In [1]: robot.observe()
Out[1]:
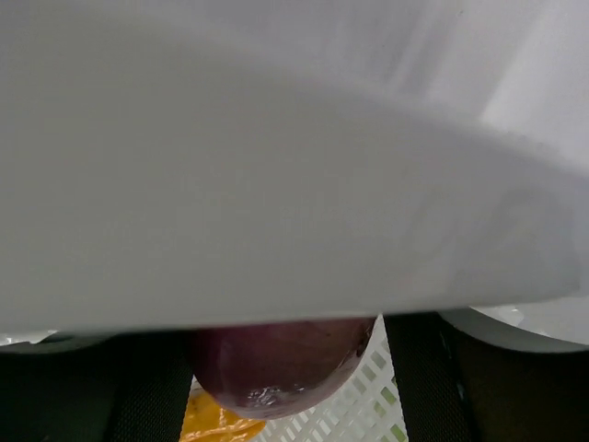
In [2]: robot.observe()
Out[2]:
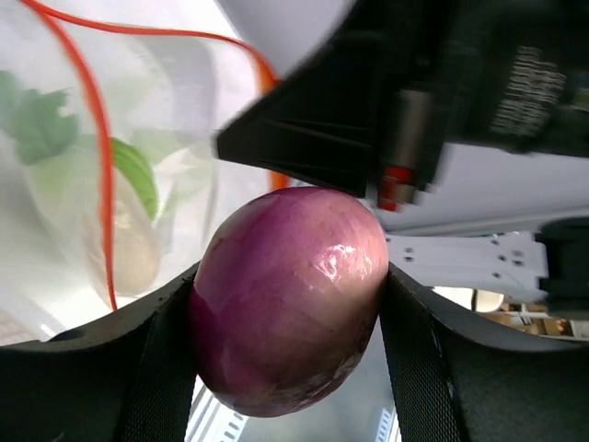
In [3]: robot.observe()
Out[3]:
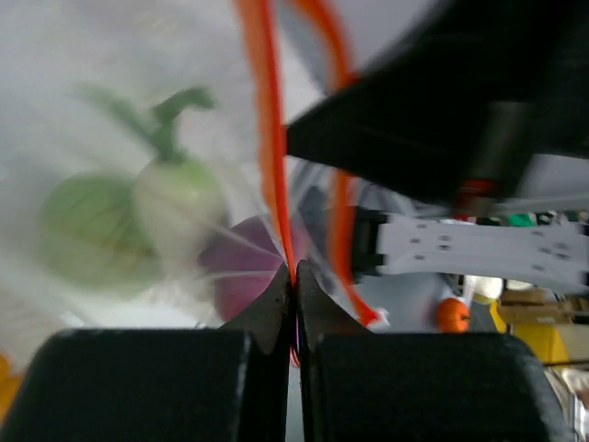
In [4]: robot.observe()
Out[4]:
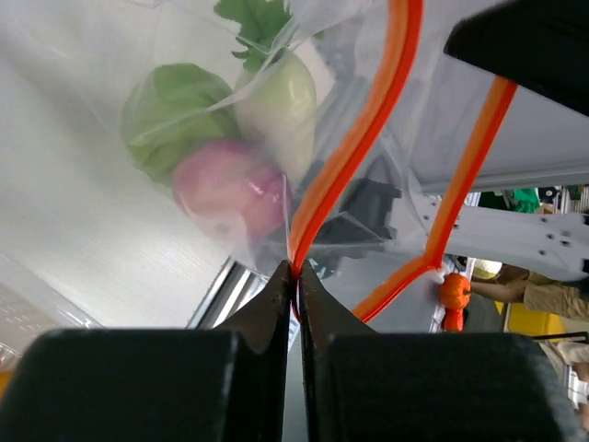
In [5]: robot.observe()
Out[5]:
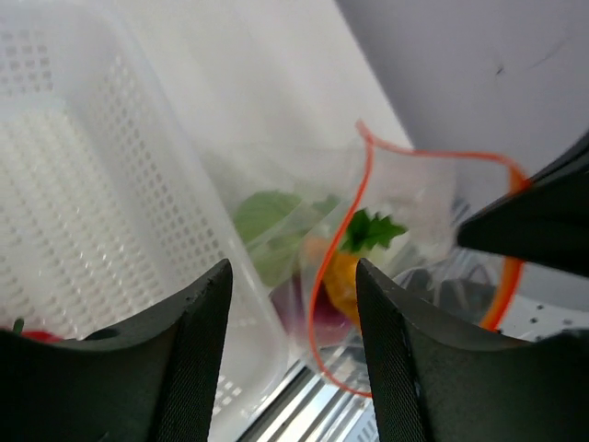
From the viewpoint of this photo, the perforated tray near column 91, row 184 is 12.9 inches away.
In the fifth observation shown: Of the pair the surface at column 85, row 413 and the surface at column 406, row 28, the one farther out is the surface at column 406, row 28.
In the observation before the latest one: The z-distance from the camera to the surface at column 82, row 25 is 12.6 inches.
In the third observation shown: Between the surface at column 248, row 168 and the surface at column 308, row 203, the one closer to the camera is the surface at column 248, row 168.
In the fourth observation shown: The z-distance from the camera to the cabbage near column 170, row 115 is 14.8 inches.
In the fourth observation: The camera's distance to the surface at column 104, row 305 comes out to 12.9 inches.
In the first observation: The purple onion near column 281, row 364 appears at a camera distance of 3.5 inches.
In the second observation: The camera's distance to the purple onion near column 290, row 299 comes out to 3.6 inches.
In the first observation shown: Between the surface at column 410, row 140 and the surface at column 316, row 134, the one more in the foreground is the surface at column 316, row 134.
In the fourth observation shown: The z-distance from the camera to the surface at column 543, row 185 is 24.3 inches.
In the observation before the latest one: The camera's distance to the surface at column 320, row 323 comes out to 3.2 inches.
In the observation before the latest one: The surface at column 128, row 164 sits 13.7 inches from the camera.
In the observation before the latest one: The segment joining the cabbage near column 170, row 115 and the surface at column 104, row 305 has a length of 7.8 inches.
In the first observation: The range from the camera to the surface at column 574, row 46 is 6.3 inches.
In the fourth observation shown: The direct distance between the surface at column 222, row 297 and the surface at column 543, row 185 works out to 22.7 inches.
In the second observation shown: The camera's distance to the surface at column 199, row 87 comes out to 18.5 inches.
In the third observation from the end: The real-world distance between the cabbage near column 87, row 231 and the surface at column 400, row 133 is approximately 11.8 inches.
